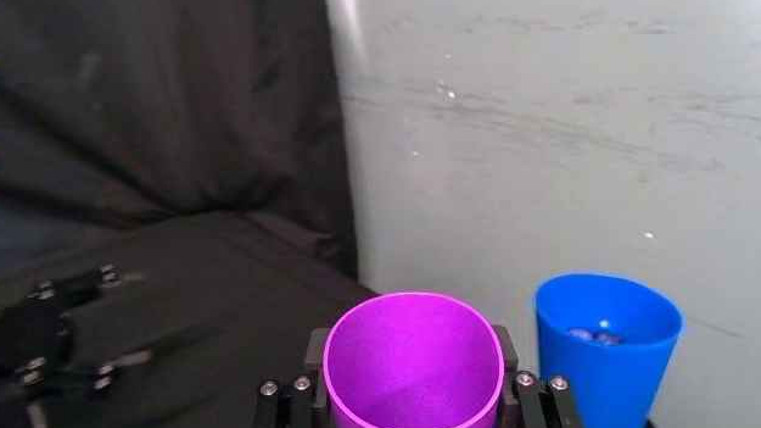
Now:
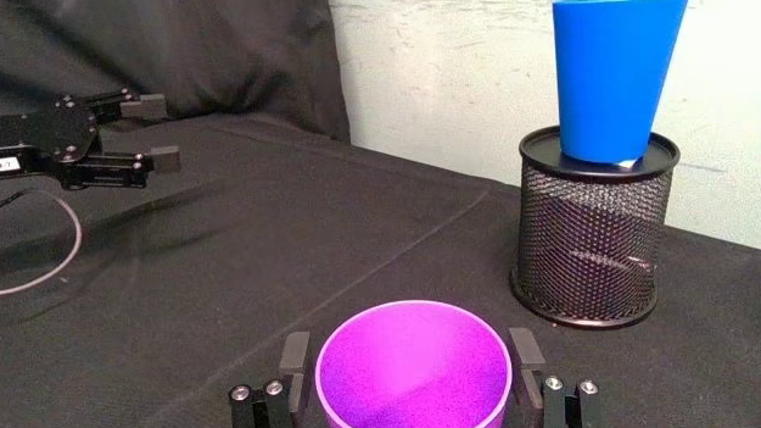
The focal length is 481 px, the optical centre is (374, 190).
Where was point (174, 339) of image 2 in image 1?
out of view
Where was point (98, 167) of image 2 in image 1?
[63, 387]
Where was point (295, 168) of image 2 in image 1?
[286, 309]
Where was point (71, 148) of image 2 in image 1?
[39, 360]
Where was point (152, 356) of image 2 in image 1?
out of view
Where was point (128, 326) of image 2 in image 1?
out of view
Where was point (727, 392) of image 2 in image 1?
out of view
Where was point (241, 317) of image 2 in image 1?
out of view
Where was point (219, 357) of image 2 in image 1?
out of view
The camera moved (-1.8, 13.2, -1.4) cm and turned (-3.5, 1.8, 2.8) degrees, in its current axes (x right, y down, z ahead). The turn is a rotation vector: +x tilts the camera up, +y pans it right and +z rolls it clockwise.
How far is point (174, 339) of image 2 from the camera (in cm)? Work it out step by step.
Same point in image 1: out of view, so can't triangulate
Depth ≈ 29.9 cm
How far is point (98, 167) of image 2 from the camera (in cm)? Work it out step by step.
Same point in image 1: (63, 387)
Lens distortion: small
Corrected for the turn = (63, 387) rotated by (3.5, -1.8, -2.8) degrees = (58, 372)
Disparity in y = 372 - 167 = 205 px
Pixels from centre = 372 - 190 = 182 px
Depth = (focal length · move down - pixels from centre · move ahead) / disparity = (481 · 13.2 - 182 · (-1.4)) / 205 = (6349.2 - (-254.8)) / 205 = 6604 / 205 = 32.2 cm
